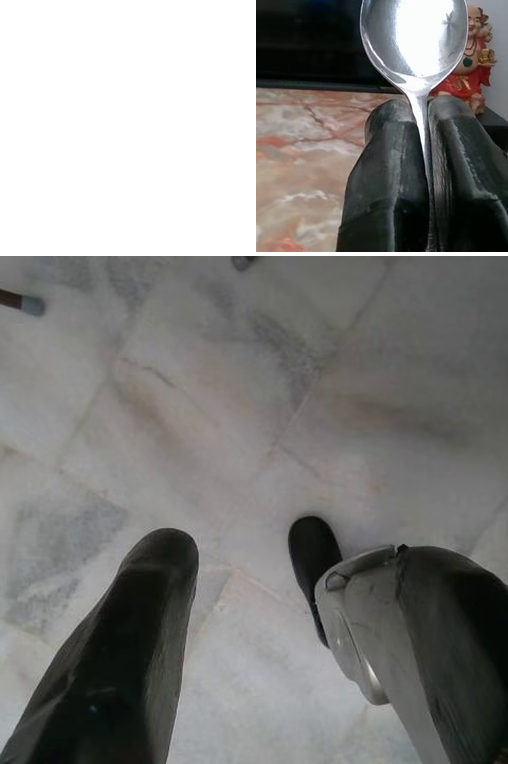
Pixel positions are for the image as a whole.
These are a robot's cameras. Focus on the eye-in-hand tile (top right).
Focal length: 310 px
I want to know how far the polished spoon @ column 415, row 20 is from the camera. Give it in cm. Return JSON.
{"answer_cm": 11.1}

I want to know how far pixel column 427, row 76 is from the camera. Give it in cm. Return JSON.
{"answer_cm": 10.9}

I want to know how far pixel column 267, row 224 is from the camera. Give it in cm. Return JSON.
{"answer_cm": 34.6}

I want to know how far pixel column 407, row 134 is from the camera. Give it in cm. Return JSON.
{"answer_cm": 7.6}

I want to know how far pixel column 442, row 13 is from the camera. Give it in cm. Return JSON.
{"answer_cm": 11.2}

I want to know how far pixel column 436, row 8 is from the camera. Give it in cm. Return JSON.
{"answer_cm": 11.1}

